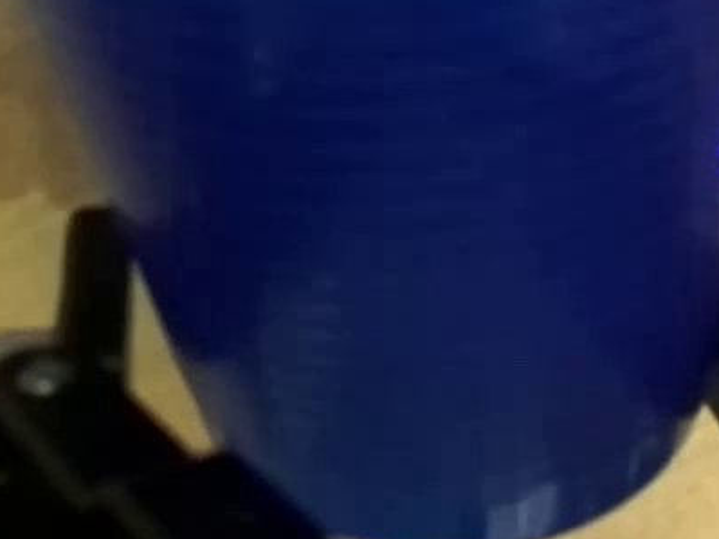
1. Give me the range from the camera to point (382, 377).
4.7 in
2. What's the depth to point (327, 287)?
4.4 in
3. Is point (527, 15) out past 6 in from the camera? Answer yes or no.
no
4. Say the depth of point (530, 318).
4.5 in
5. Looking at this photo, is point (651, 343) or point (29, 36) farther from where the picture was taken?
point (29, 36)
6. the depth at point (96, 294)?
5.4 in
